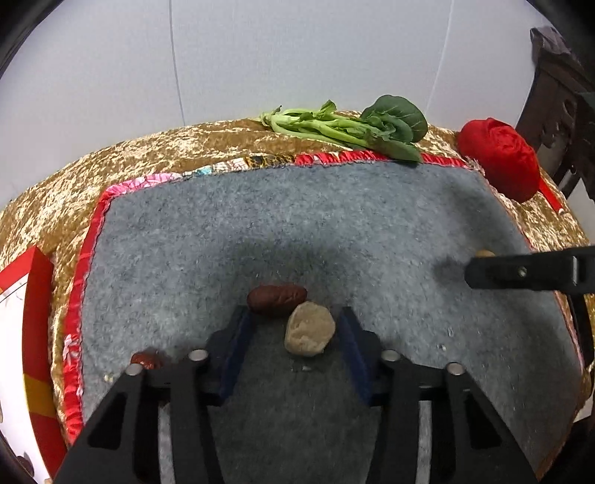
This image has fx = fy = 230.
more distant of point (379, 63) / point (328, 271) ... Point (379, 63).
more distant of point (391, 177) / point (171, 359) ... Point (391, 177).
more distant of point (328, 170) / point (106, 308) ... Point (328, 170).
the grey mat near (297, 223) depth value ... 6.0 inches.
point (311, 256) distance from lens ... 5.6 inches.
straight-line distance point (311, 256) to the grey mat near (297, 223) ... 1.0 inches.
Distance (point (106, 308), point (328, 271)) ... 5.5 inches.
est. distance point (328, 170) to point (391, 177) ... 2.3 inches.
